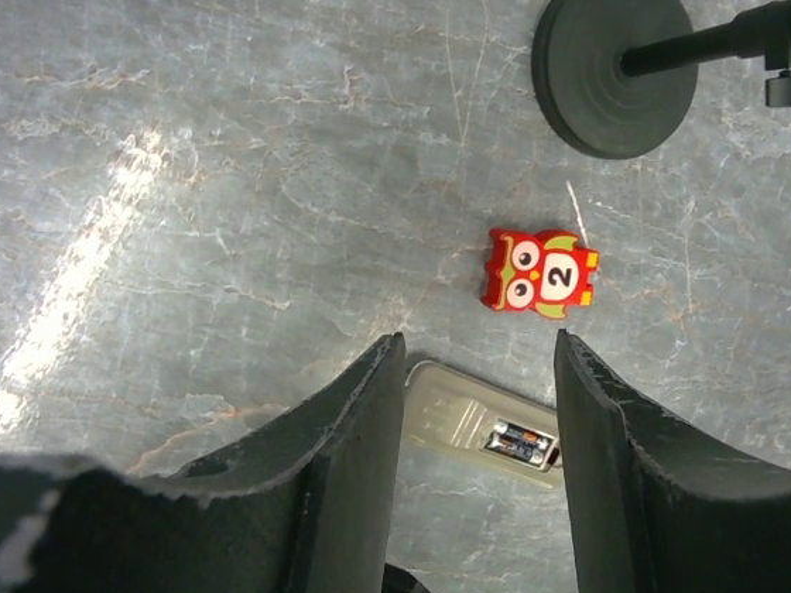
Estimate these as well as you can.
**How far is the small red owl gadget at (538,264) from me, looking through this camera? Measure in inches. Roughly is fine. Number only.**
15

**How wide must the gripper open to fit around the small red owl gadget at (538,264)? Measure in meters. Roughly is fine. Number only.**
0.07

